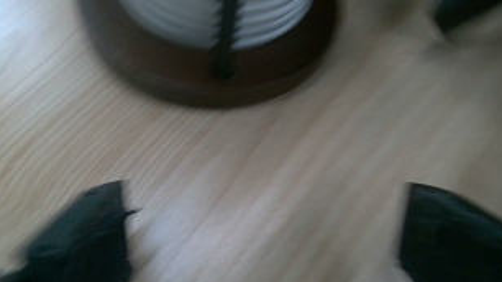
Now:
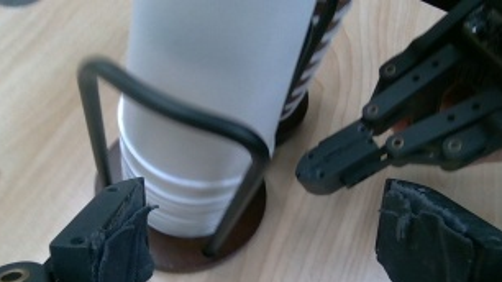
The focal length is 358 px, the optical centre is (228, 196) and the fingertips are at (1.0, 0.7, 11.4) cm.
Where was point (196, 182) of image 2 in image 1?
out of view
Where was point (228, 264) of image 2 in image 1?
[252, 111]
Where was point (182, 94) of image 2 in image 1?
out of view
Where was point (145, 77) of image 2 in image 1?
out of view
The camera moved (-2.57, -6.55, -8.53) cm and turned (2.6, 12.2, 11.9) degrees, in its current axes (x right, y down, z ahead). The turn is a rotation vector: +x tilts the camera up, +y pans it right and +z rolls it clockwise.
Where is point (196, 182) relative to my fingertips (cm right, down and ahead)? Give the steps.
Match in image 1: out of view, so can't triangulate
Depth ≈ 16.0 cm
Right of the camera = (x - centre x) × depth / focal length = (196 - 228) × 16.0 / 358 = -1.4 cm
Down from the camera = (y - centre y) × depth / focal length = (182 - 196) × 16.0 / 358 = -0.6 cm
Offset = (right, down, depth) - fingertips = (-1.4, -0.6, 16.0) - (1.0, 0.7, 11.4) = (-2.4, -1.3, 4.6) cm
Between the fingers? no
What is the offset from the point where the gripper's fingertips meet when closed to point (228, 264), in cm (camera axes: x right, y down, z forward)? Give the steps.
Match in image 1: (252, 111)
Lens distortion: small
Without the rotation = (252, 111) rotated by (-2.6, -12.2, -11.9) degrees = (159, 132)
Parallax in y = 132 - 264 = -132 px
Pixels from centre = 132 - 196 = -64 px
Depth = (focal length × move down - pixels from centre × move ahead) / parallax = (358 × (-6.55) - (-64) × (-8.53)) / (-132) = (-2344.9 - 545.92) / (-132) = -2890.82 / (-132) = 21.9 cm
Right of the camera = (x - centre x) × depth / focal length = (228 - 228) × 21.9 / 358 = 0.0 cm
Down from the camera = (y - centre y) × depth / focal length = (264 - 196) × 21.9 / 358 = 4.2 cm
Offset = (right, down, depth) - fingertips = (0.0, 4.2, 21.9) - (1.0, 0.7, 11.4) = (-1.0, 3.5, 10.5) cm
Between the fingers? no
